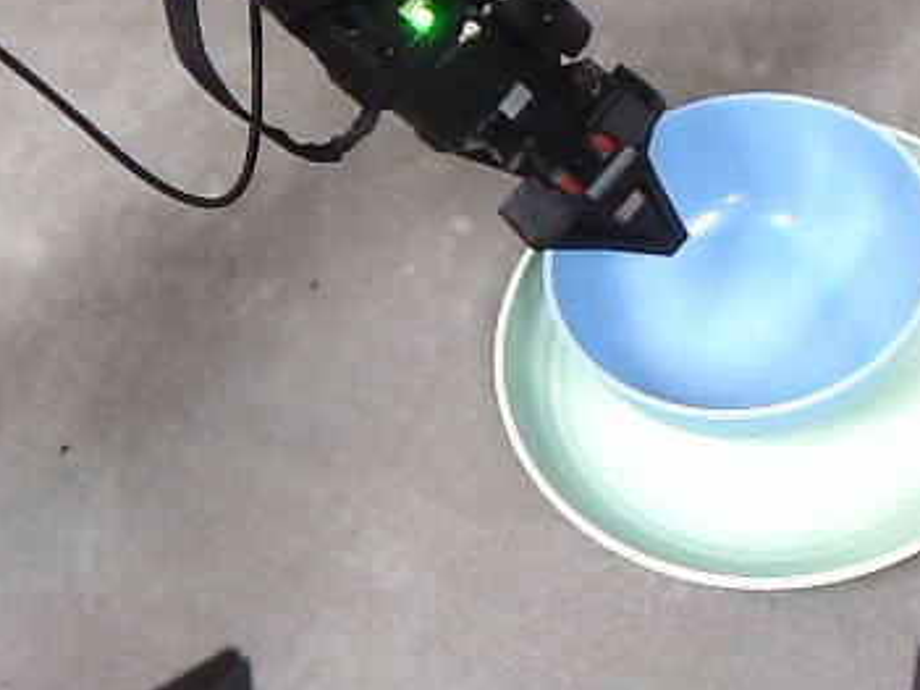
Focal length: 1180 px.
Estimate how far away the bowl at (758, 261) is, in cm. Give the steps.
Real size ~ 13.1 cm
Opposite edges: (638, 402), (874, 123)
Size in the image = sqrt((874 - 638)**2 + (402 - 123)**2) = 365 px
Distance = focal length * real size / size in the image = 1180 * 13.1 / 365 = 42.4 cm
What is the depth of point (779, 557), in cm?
40.3
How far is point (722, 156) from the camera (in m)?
0.46
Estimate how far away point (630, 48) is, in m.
0.54
